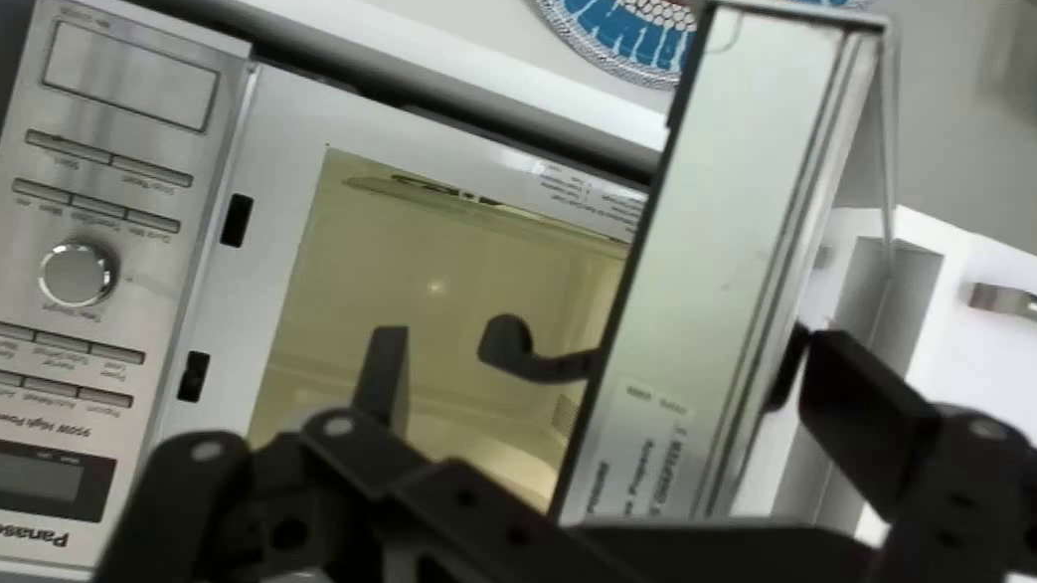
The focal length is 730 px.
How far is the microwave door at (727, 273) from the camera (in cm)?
14.6
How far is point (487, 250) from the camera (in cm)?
75.2
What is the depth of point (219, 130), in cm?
32.7
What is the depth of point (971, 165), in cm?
94.5
